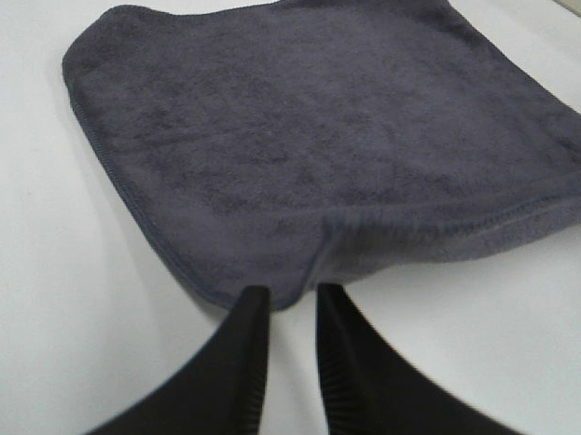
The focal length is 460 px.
(1) From the viewpoint of this shot, is pixel <304, 171> under 10 centimeters away? Write 1 for yes and 0 for no.
Solution: 0
(2) From the viewpoint of this shot, is pixel <57, 77> under 50 centimeters away? Write 1 for yes and 0 for no.
Solution: 1
(3) From the viewpoint of this shot, is pixel <499, 191> under 70 centimeters away? Write 1 for yes and 0 for no.
Solution: 1
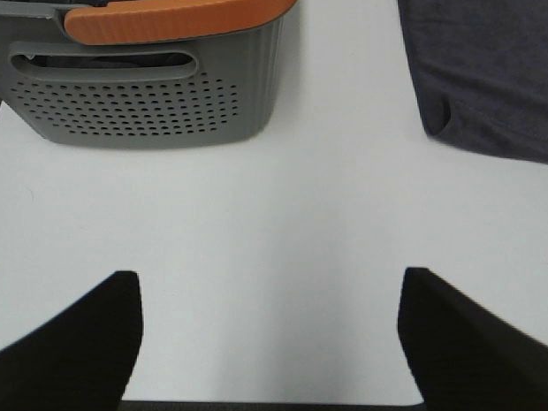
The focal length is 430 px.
(4) From the viewpoint of this shot, is pixel <154, 197> under 20 centimeters away? Write 1 for yes and 0 for no.
Solution: 0
(5) From the viewpoint of this shot, is pixel <341, 374> under 20 centimeters away? Write 1 for yes and 0 for no.
Solution: 0
(6) From the viewpoint of this shot, is pixel <286, 177> under 70 centimeters away? Write 1 for yes and 0 for no.
Solution: 1
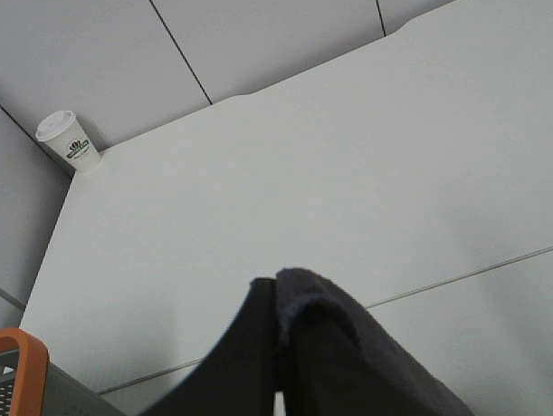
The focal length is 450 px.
(7) From the viewpoint of this shot, is pixel <322, 57> under 200 centimeters away? Write 1 for yes and 0 for no.
Solution: 1
(8) From the viewpoint of this shot, is pixel <490, 74> under 170 centimeters away? Write 1 for yes and 0 for no.
Solution: 1
(9) From the viewpoint of this shot, is pixel <316, 366> under 15 centimeters away? Write 1 for yes and 0 for no.
Solution: 1
